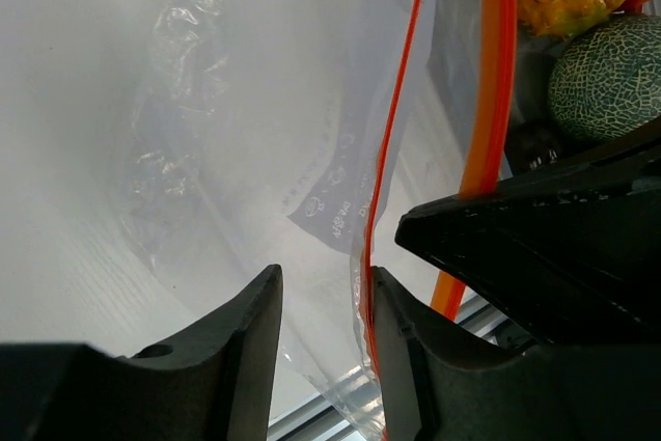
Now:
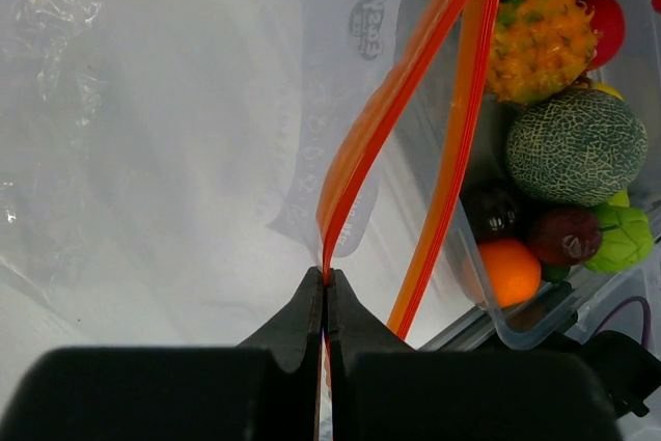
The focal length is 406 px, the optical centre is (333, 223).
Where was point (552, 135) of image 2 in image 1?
[598, 63]
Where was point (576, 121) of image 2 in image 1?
[626, 45]
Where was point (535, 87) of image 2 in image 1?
[577, 10]
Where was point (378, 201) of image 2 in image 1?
[410, 144]
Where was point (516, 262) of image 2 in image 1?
hidden
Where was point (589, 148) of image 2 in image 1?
[641, 73]
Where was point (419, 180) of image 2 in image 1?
[454, 124]
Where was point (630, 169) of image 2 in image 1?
out of view
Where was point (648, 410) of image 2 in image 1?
out of view
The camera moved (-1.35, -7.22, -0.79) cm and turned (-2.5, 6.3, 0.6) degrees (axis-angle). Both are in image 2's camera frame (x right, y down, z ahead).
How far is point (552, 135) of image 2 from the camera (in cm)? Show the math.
Match in image 1: (598, 63)
Lens distortion: small
With the camera's turn undone = (598, 63) rotated by (2.5, -6.3, -0.6) degrees = (541, 50)
Shift in y = 50 - 135 = -85 px
Pixels from centre = 50 - 223 = -173 px
Depth = (focal length × move down - pixels from centre × move ahead) / shift = (406 × (-7.22) - (-173) × (-0.79)) / (-85) = (-2931.32 - 136.67) / (-85) = -3067.99 / (-85) = 36.1 cm
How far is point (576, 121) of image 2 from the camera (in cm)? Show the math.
Match in image 1: (626, 45)
Lens distortion: small
With the camera's turn undone = (626, 45) rotated by (2.5, -6.3, -0.6) degrees = (566, 34)
Shift in y = 34 - 121 = -87 px
Pixels from centre = 34 - 223 = -189 px
Depth = (focal length × move down - pixels from centre × move ahead) / shift = (406 × (-7.22) - (-189) × (-0.79)) / (-87) = (-2931.32 - 149.31) / (-87) = -3080.63 / (-87) = 35.4 cm
